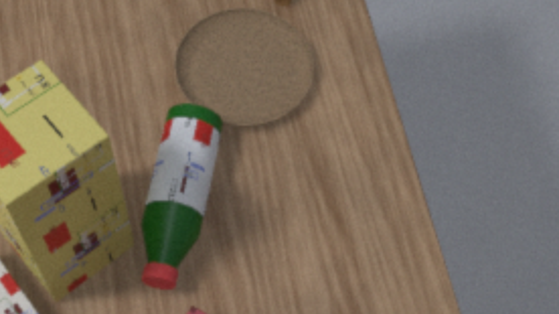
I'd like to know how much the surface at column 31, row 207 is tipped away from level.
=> 90 deg
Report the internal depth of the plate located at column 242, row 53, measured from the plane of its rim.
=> 12 mm
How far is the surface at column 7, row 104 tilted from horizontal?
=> 0 deg
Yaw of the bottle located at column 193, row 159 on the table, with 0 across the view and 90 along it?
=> 81 deg
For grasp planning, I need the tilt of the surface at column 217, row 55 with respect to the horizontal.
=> 0 deg
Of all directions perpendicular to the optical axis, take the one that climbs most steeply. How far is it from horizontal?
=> 28 deg
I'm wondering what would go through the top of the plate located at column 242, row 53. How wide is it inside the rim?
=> 134 mm
